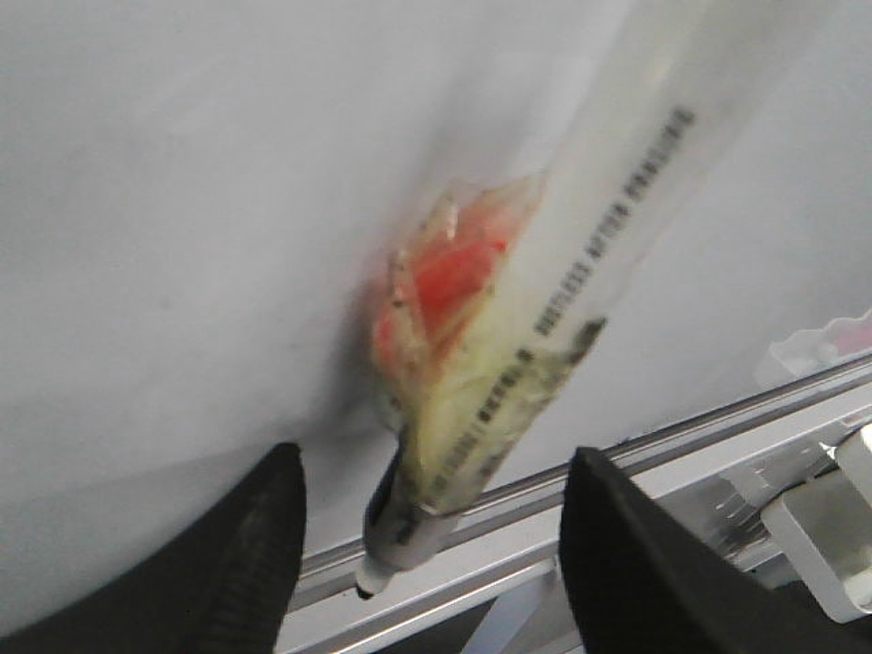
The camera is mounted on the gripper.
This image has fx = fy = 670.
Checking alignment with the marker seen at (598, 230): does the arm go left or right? right
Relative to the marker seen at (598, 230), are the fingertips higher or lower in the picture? lower
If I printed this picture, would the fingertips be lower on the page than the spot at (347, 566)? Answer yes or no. no
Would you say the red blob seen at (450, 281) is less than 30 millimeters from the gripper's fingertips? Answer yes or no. no
